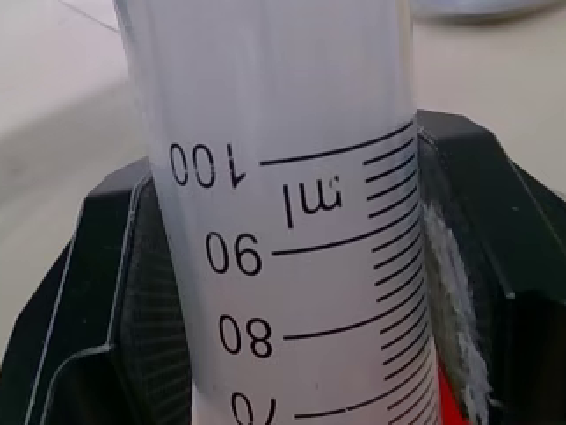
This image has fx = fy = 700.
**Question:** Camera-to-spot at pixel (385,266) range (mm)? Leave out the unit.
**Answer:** 79

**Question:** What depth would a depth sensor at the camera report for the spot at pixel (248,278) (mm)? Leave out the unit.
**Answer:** 77

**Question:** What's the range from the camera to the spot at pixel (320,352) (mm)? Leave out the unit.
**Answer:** 80

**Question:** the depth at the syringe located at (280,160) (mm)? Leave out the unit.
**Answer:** 72

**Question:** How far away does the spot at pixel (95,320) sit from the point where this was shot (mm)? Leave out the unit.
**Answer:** 64

